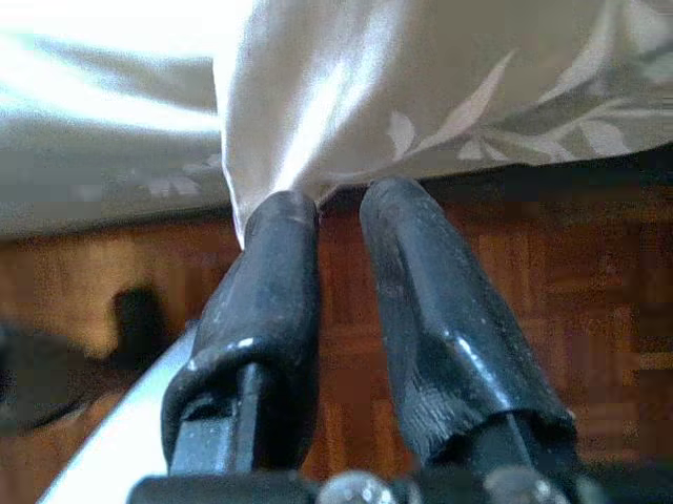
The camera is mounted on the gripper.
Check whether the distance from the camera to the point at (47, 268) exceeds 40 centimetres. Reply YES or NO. YES.
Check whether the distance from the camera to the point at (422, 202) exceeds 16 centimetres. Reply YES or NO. NO.
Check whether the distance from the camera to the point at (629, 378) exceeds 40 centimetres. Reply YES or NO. YES.
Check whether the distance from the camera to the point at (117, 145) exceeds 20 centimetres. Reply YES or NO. YES.
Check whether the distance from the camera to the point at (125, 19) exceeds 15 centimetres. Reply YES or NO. YES.
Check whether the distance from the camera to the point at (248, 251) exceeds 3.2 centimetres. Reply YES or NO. YES.
